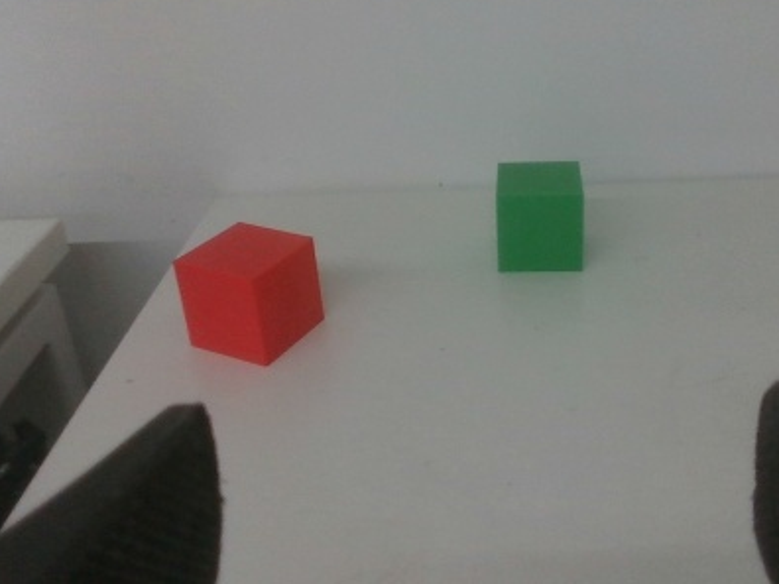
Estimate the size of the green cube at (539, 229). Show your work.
True size ≈ 6.5 cm
Opposite edges: (539, 164), (539, 270)
Apparent size = 270 - 164 = 106 px
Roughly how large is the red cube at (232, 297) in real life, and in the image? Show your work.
True size ≈ 7.2 cm
Opposite edges: (183, 309), (317, 279)
Apparent size = √((317 - 183)² + (309 - 279)²) = 137 px
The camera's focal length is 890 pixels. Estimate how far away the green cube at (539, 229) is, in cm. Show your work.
Depth = focal length × true size / apparent size = 890 × 6.5 / 106 = 54.6 cm
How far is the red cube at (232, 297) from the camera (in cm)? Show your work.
Depth = focal length × true size / apparent size = 890 × 7.2 / 137 = 46.8 cm
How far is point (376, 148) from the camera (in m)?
0.639
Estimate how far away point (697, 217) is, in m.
0.598
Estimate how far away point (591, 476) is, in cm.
37.6
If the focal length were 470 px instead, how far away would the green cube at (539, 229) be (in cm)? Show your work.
Depth = focal length × true size / apparent size = 470 × 6.5 / 106 = 28.8 cm
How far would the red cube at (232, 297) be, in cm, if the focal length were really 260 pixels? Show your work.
Depth = focal length × true size / apparent size = 260 × 7.2 / 137 = 13.7 cm
